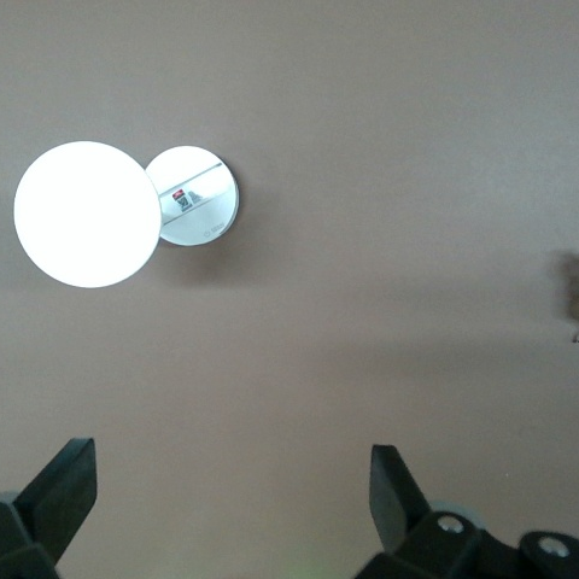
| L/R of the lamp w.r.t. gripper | left |
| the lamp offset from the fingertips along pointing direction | 222 millimetres |
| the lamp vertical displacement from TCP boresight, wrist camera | up 108 millimetres |
